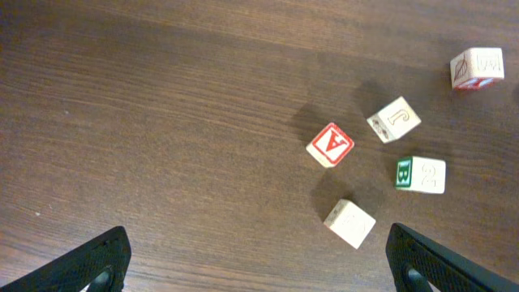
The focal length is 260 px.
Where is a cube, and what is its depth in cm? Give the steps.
Location: (476, 66)
Edges: (477, 48), (477, 89)
Size in pixels = 89 - 48 = 41 px
Physical size ≈ 4.2 cm
Depth = focal length · physical size / size in pixels = 260 · 4.2 / 41 = 26.6 cm
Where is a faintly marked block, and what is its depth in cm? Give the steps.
Location: (349, 221)
Edges: (339, 236), (360, 208)
Size in pixels = √((360 - 339)² + (236 - 208)²) = 35 px
Physical size ≈ 3.1 cm
Depth = focal length · physical size / size in pixels = 260 · 3.1 / 35 = 23.0 cm
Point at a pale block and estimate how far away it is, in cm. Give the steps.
Location: (332, 144)
Edges: (317, 160), (343, 132)
Size in pixels = √((343 - 317)² + (160 - 132)²) = 38 px
Physical size ≈ 3.7 cm
Depth = focal length · physical size / size in pixels = 260 · 3.7 / 38 = 25.3 cm
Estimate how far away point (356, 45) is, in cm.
29.2
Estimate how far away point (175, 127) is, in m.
0.278
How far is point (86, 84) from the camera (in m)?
0.286
